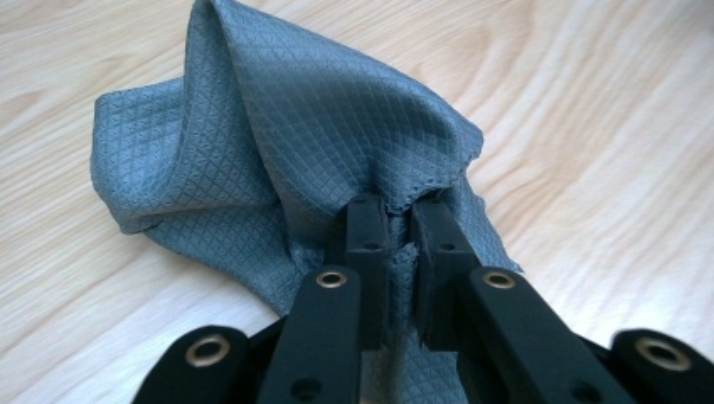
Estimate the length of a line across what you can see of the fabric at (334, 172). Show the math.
Actual size ≈ 6.8 cm
Edge pixels: (253, 290), (402, 74)
Size in pixels = √((402 - 253)² + (290 - 74)²) = 262 px
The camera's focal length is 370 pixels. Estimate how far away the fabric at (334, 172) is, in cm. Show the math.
Distance from the camera = focal length · actual size / size in pixels = 370 · 6.8 / 262 = 9.6 cm
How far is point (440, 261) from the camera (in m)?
0.075
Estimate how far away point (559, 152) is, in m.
0.146
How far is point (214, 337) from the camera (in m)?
0.061
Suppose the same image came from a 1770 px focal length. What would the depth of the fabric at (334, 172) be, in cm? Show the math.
Distance from the camera = focal length · actual size / size in pixels = 1770 · 6.8 / 262 = 45.9 cm
